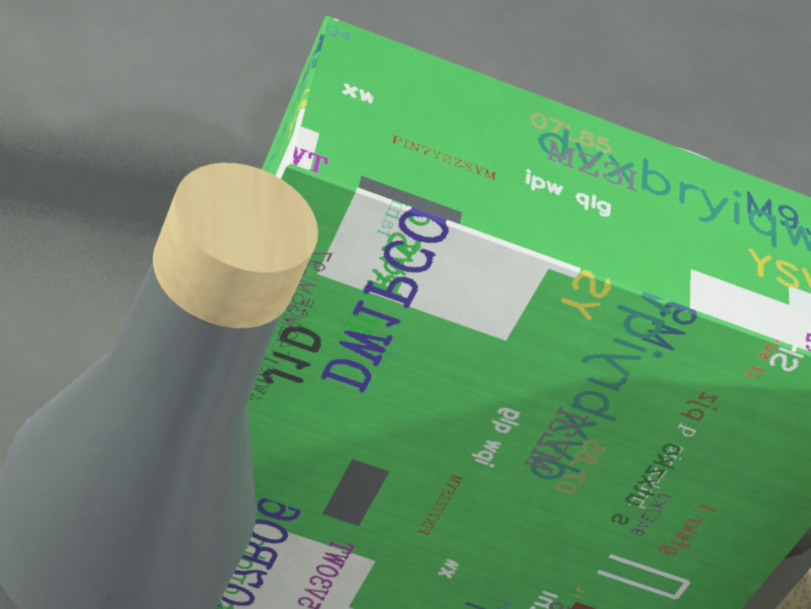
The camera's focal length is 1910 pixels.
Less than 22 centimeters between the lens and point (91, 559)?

no

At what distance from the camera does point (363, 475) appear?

50.9 centimeters

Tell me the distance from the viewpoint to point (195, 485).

41.8 centimeters

